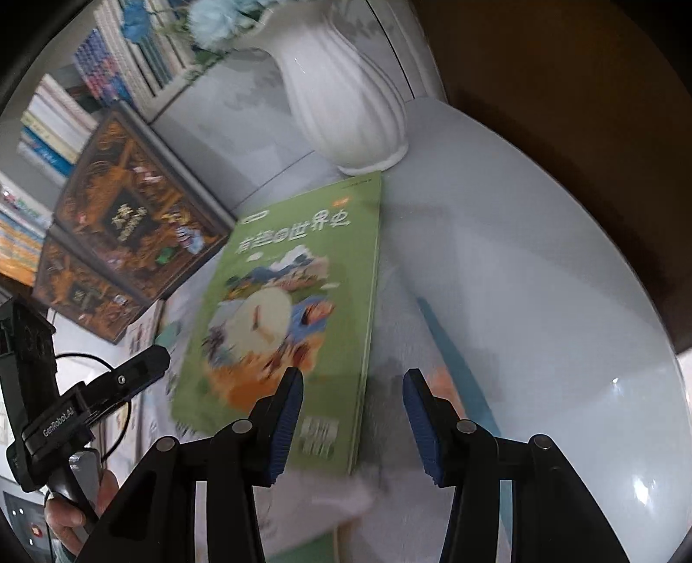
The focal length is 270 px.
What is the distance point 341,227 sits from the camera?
0.196m

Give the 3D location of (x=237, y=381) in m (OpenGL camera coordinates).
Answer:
(-0.073, -0.065, -0.159)

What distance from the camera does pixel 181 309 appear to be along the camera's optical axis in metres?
0.277

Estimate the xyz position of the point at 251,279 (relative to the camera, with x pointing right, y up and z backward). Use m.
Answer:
(-0.078, 0.002, -0.211)

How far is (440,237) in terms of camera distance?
0.550 feet

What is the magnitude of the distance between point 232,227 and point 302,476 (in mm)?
267

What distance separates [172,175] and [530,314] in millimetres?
332

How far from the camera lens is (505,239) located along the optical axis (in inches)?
5.76

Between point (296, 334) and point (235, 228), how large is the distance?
0.183m

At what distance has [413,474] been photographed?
0.335ft

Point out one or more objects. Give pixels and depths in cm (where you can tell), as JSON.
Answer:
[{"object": "white vase", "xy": [342, 103], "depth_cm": 16.8}, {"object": "bookshelf", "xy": [86, 86]}]

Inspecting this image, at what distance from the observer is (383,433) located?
0.118 meters

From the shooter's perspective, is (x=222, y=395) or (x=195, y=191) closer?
(x=222, y=395)

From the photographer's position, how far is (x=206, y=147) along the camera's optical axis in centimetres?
26.1

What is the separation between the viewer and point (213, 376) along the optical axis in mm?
173

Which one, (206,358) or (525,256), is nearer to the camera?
(525,256)

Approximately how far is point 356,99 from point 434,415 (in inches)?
7.85

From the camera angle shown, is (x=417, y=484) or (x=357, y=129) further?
(x=357, y=129)
